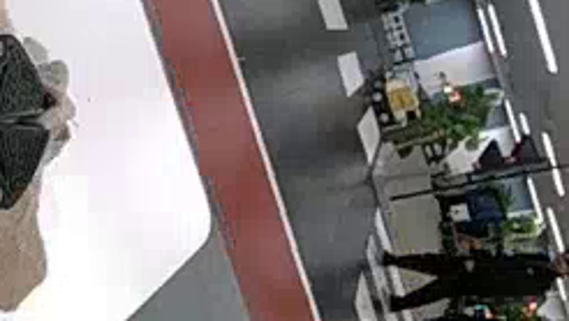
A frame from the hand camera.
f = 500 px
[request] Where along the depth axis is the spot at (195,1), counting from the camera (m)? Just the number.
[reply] 2.72
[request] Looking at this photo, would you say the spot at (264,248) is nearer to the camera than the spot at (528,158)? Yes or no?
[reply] Yes
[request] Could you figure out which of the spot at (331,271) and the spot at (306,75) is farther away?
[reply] spot at (306,75)
